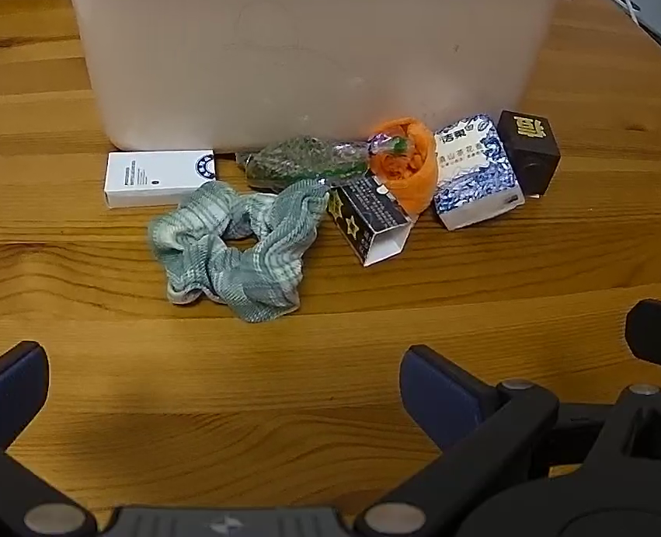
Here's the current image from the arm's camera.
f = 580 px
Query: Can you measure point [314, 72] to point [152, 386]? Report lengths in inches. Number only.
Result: 6.9
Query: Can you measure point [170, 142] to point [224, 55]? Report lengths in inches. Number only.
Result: 2.5
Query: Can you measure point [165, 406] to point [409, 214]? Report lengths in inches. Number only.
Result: 6.2
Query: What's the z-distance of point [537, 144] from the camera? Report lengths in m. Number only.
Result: 0.331
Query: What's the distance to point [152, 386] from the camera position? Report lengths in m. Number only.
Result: 0.238
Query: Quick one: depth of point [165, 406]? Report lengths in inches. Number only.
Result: 9.2
